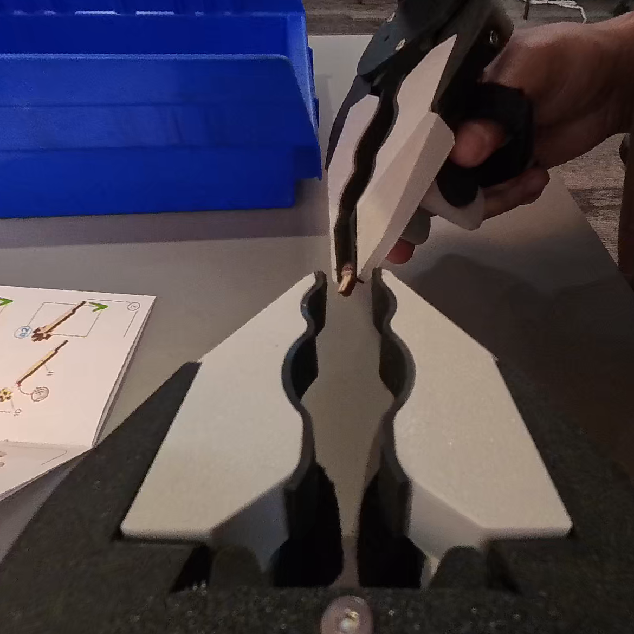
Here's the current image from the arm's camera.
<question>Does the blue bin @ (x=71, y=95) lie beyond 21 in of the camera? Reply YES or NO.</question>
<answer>NO</answer>
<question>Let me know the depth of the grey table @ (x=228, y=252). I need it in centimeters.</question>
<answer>28.0 cm</answer>
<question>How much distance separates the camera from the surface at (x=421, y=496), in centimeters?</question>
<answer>6.7 cm</answer>
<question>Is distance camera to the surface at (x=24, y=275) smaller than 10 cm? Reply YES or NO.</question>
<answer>NO</answer>
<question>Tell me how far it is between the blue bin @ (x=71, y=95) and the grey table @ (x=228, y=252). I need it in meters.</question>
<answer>0.108 m</answer>
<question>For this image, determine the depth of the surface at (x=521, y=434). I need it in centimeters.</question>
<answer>7.6 cm</answer>
